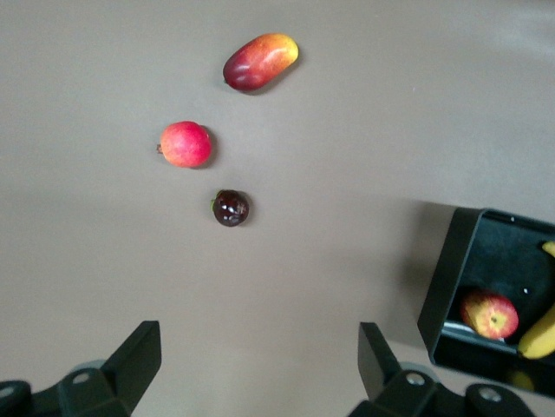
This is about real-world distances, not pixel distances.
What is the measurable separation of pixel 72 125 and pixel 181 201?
243 millimetres

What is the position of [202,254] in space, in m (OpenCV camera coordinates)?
(-0.141, 0.077, 0.611)

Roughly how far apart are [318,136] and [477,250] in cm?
32.6

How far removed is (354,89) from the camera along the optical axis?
543 millimetres

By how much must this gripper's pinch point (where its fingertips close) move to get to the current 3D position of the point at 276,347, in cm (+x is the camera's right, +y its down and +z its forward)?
(0.3, 18.9, 45.7)

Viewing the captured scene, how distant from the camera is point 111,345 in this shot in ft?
2.160

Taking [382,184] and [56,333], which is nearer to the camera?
[382,184]

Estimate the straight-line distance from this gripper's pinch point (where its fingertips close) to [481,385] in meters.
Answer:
0.096

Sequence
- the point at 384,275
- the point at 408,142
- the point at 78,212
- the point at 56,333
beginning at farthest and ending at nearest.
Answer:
the point at 56,333
the point at 78,212
the point at 384,275
the point at 408,142

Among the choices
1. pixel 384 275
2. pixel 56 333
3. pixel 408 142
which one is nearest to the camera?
pixel 408 142

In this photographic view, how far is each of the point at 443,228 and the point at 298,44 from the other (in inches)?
15.17

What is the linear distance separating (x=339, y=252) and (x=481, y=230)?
236 millimetres

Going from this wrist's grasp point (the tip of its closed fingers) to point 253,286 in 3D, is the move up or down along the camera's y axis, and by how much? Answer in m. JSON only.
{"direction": "down", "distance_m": 0.071}

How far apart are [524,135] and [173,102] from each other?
0.577 meters

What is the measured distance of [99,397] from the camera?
0.301ft

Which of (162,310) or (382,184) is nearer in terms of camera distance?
(382,184)

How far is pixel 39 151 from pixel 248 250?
43.0 centimetres

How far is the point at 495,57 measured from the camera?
51.5 cm

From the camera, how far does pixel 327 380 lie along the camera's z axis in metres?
0.620

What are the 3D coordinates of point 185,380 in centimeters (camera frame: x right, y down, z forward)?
(-18.6, 32.9, 65.2)

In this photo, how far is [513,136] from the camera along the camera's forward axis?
52.8cm

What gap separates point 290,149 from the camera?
56.7cm

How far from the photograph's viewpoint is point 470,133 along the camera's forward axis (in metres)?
0.534

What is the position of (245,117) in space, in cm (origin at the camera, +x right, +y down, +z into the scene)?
(-5.8, -16.0, 56.8)

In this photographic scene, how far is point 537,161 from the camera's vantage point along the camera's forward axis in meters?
0.529

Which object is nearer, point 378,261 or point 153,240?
point 378,261

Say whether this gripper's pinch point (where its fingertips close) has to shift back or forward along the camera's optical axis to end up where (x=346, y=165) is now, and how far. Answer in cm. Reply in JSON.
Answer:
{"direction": "forward", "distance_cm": 39.6}
